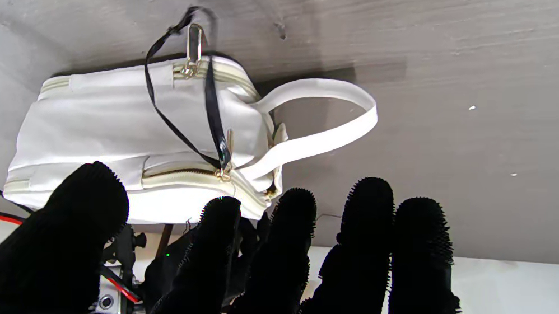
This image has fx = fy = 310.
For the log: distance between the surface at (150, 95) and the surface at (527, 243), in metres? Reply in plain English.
Best guess: 0.541 meters.
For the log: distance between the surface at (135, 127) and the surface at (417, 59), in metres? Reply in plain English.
Best guess: 0.218 meters.
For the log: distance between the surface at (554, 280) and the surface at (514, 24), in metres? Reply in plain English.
Best guess: 0.508 meters.
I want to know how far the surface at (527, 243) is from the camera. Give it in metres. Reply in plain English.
0.473 meters from the camera.
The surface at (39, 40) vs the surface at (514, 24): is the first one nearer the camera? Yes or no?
No.
